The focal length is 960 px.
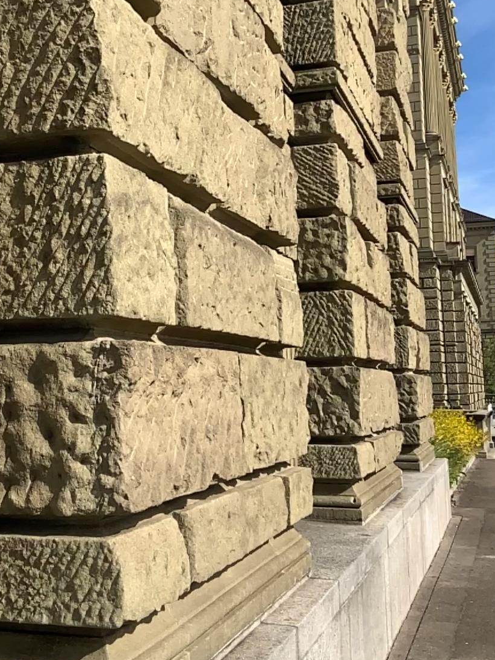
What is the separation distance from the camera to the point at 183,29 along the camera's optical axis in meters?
3.35

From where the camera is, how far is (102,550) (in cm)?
246

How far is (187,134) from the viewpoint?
10.7 feet

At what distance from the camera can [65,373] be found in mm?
2513

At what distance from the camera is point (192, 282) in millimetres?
3145

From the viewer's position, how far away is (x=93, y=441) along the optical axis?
248cm

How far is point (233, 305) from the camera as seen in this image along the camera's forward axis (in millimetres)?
3590

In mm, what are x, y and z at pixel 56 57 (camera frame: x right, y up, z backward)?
(-520, 744, -2554)

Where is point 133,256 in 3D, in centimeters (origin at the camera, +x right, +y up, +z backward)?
(-32, 21, -269)

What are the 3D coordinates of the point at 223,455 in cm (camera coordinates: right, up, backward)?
(-8, -43, -336)

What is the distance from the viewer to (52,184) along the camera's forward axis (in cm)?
255

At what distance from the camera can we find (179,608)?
2.88 m
